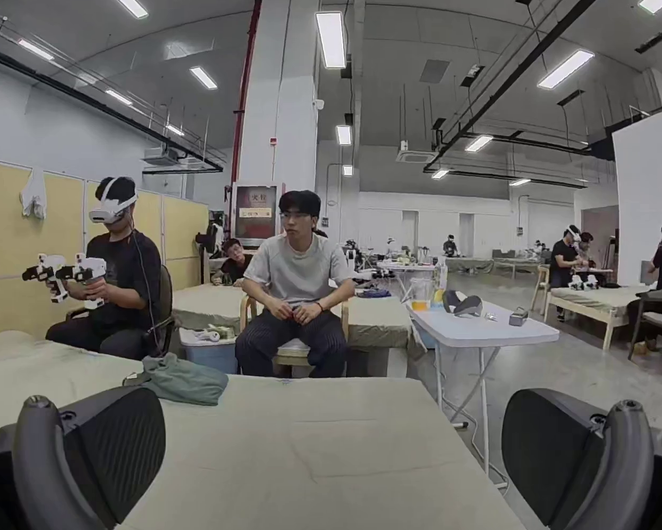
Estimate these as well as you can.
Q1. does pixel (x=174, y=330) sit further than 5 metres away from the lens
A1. No

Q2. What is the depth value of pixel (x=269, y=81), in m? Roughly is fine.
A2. 3.9 metres

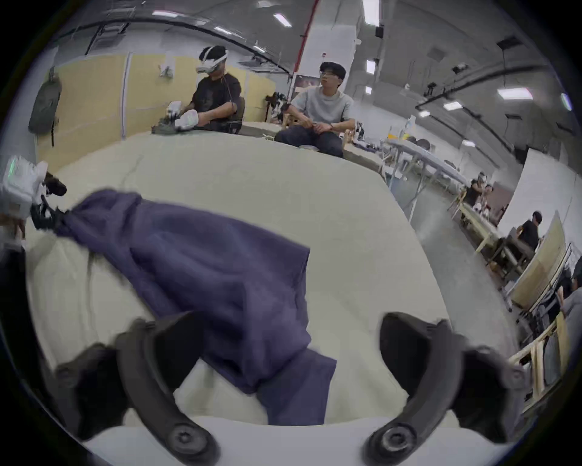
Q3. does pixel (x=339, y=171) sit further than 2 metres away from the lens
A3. No

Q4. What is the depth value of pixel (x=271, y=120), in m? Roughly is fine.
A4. 2.9 metres

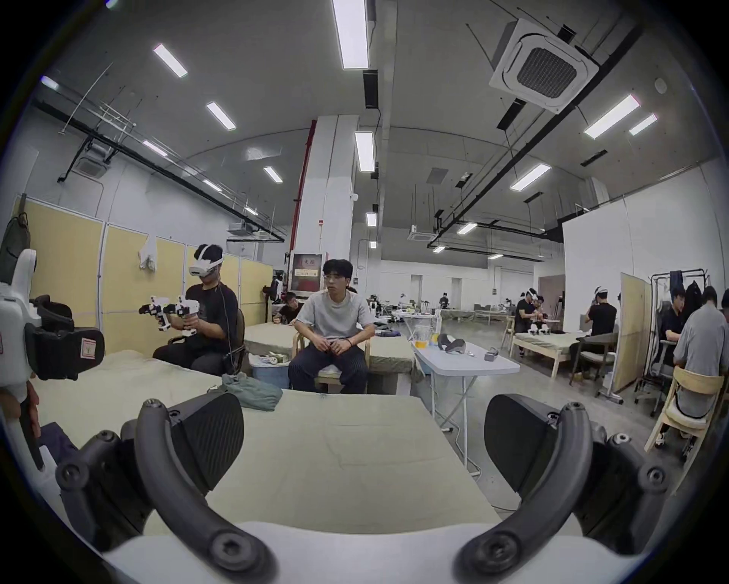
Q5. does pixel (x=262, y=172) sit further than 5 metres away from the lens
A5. Yes

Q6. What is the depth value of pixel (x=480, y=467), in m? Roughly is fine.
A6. 0.9 metres

